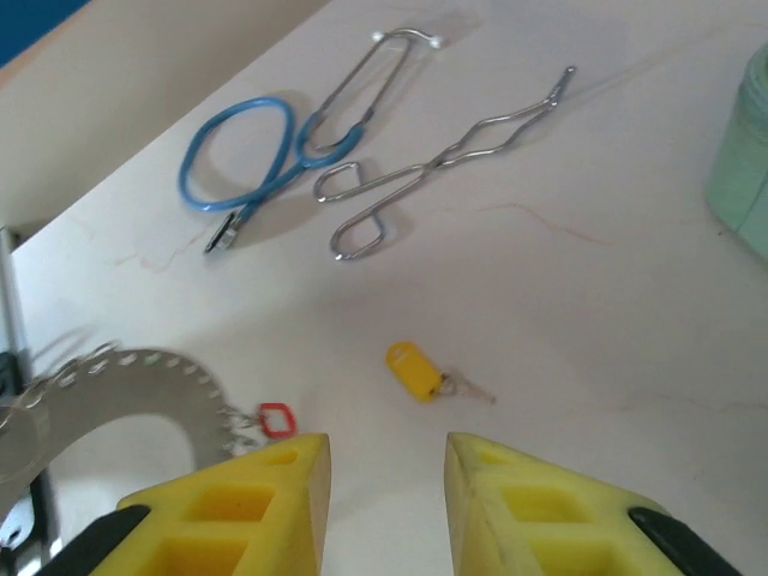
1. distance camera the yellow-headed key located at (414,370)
30.3 centimetres
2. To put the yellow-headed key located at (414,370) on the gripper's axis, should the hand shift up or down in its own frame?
Down
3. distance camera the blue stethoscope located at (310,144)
45.4 centimetres
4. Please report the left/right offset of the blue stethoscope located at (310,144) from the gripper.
Left: 7.4 centimetres
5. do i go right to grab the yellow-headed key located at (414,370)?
Yes
